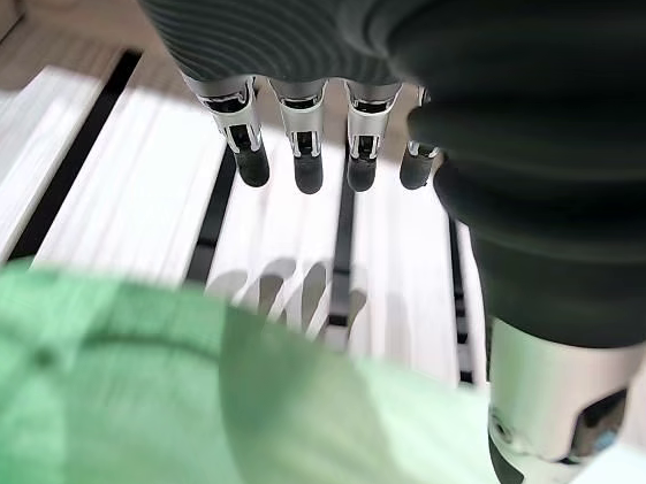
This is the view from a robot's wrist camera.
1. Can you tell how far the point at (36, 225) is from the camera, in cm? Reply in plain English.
In this image, the depth of the point at (36, 225) is roughly 22.0 cm.
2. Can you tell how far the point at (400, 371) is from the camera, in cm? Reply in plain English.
In this image, the depth of the point at (400, 371) is roughly 24.3 cm.
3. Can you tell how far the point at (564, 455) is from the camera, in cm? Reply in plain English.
In this image, the depth of the point at (564, 455) is roughly 8.4 cm.
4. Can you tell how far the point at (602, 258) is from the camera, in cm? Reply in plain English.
In this image, the depth of the point at (602, 258) is roughly 5.7 cm.
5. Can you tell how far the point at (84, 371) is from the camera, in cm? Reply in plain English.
In this image, the depth of the point at (84, 371) is roughly 19.1 cm.
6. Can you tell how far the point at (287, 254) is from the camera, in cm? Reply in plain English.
In this image, the depth of the point at (287, 254) is roughly 25.7 cm.
